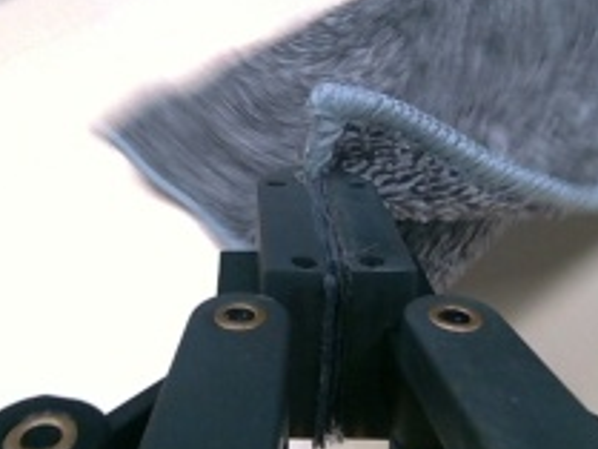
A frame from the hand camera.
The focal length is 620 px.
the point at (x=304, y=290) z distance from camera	80 millimeters
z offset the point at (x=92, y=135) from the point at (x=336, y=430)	198 millimeters
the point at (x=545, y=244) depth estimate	225 millimeters
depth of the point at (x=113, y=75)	312 millimeters
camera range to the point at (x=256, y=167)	254 millimeters
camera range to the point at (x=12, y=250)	246 millimeters
